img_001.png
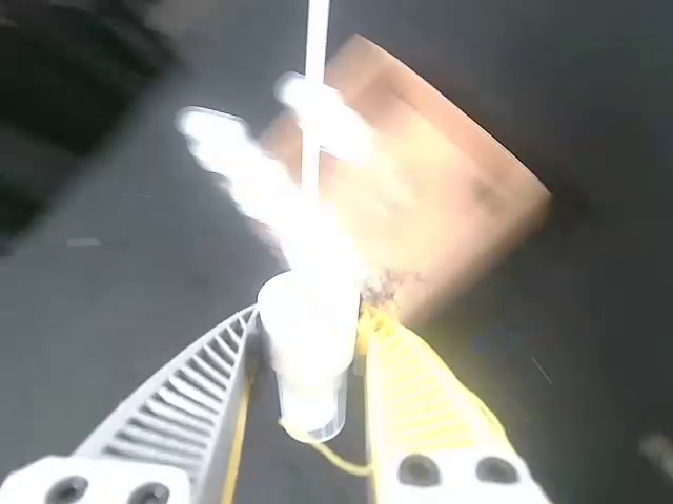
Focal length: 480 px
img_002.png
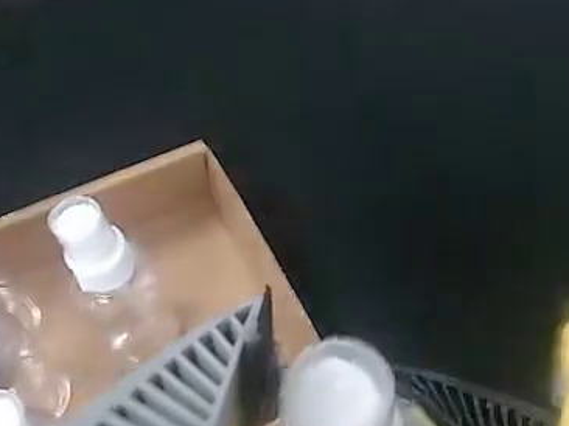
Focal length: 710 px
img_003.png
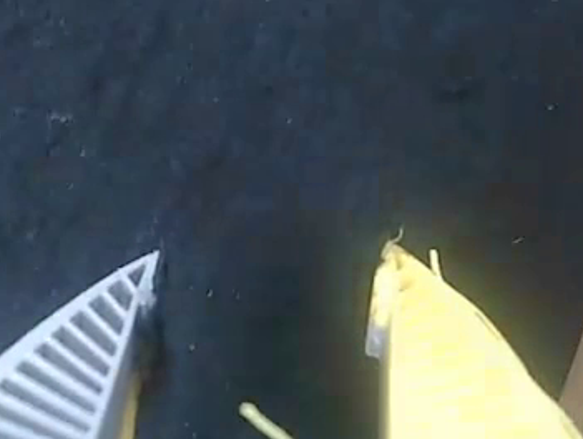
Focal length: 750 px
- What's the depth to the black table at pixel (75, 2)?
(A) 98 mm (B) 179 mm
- B
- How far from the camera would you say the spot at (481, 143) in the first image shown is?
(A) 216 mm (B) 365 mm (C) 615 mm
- B
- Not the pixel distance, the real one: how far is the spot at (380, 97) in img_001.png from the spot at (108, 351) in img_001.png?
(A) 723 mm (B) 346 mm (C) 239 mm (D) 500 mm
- B
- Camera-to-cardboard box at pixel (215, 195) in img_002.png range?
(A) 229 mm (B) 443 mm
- B
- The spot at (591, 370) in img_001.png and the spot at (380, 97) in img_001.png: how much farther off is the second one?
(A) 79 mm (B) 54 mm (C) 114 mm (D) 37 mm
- C
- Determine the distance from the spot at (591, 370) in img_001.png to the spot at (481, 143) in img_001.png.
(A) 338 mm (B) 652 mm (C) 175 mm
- C
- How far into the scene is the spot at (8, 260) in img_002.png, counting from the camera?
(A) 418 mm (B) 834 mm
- A
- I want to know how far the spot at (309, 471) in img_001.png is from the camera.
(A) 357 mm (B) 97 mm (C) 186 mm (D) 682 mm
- A
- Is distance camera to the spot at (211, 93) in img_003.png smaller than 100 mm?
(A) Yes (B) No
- B
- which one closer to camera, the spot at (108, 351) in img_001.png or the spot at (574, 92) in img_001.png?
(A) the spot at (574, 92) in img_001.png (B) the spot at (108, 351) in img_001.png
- A
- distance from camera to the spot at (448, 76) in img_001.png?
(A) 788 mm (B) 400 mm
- B
